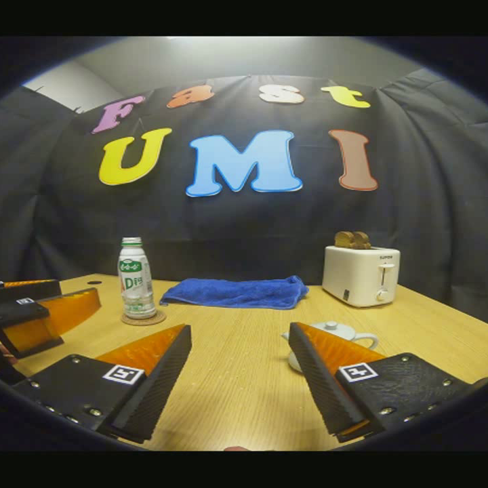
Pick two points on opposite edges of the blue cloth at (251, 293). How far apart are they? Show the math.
Physical size ≈ 36.1 cm
Edges: (162, 296), (307, 292)
Apparent size = √((307 - 162)² + (296 - 292)²) = 145 px
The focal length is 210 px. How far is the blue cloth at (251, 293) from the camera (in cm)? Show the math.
Depth = focal length · physical size / apparent size = 210 · 36.1 / 145 = 52.3 cm
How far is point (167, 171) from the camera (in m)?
0.71
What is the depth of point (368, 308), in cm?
39.1
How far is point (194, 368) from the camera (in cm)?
23.4
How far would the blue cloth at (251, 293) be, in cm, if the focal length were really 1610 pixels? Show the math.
Depth = focal length · physical size / apparent size = 1610 · 36.1 / 145 = 400.8 cm
